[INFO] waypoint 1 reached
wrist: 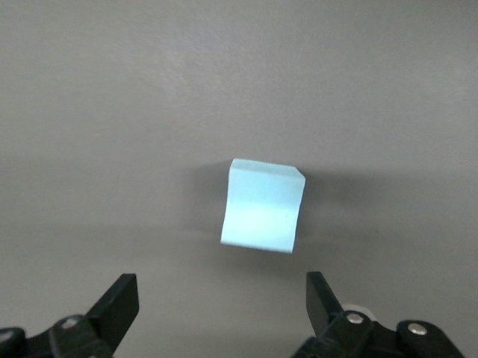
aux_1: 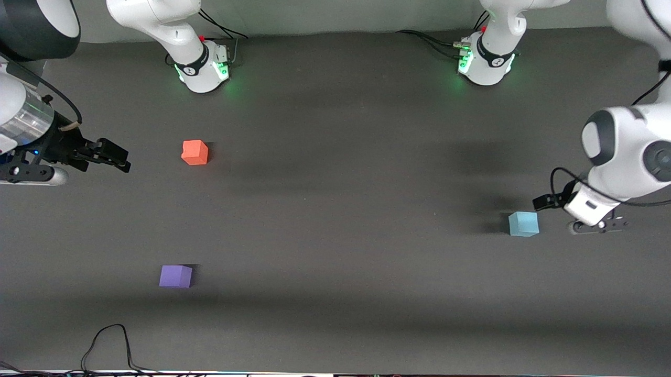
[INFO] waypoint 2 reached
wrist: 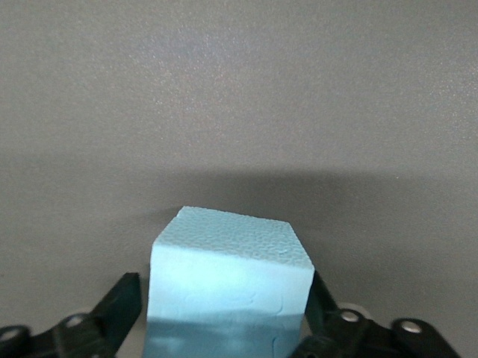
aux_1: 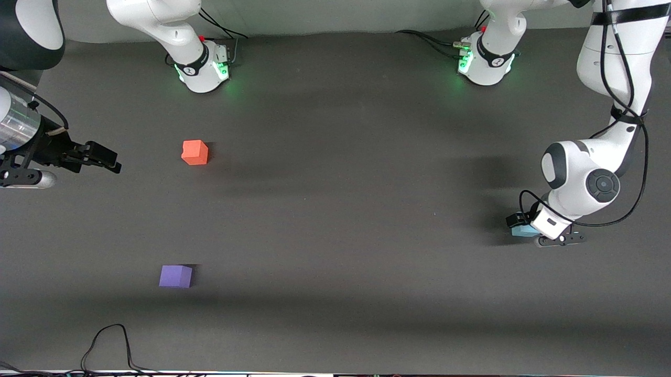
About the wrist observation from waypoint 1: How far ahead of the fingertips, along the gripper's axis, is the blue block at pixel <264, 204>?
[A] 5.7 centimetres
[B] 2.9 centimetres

[A] 5.7 centimetres

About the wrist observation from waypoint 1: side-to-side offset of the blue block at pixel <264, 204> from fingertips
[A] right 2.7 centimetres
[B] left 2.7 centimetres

[A] right 2.7 centimetres

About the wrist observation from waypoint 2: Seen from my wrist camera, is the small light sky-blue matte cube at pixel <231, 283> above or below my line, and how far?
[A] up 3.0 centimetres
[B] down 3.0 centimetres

[A] up 3.0 centimetres

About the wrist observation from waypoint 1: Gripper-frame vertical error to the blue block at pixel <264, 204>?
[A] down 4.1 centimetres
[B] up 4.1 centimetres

[B] up 4.1 centimetres

